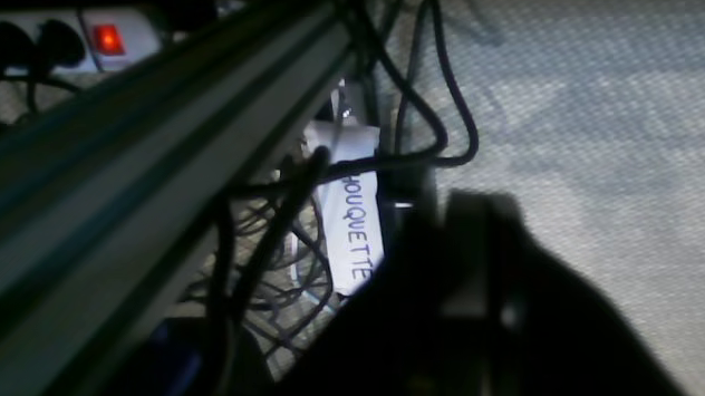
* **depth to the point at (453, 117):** 599 mm
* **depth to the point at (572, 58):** 555 mm
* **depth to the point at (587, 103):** 567 mm
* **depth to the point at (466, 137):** 604 mm
